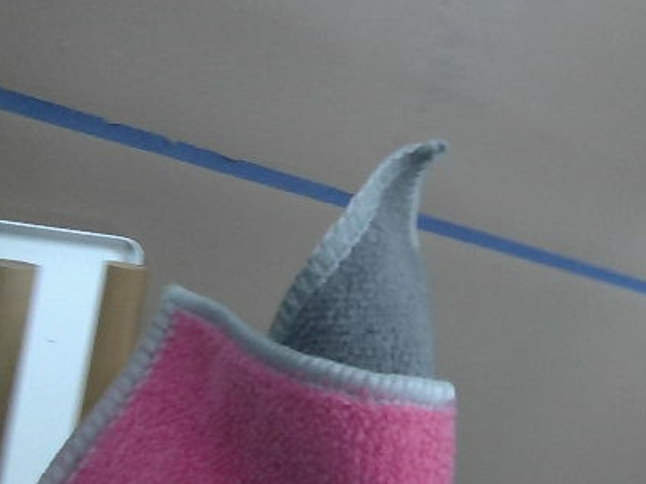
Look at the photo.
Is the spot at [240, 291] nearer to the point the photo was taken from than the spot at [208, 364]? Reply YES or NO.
NO
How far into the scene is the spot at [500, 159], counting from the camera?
0.485 m
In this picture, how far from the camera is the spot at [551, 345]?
0.526 m
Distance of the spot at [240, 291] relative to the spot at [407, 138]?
0.138 m
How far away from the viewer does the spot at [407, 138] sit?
0.451 m
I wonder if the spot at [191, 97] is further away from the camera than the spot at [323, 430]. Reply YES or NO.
YES
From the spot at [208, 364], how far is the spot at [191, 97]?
0.227 m
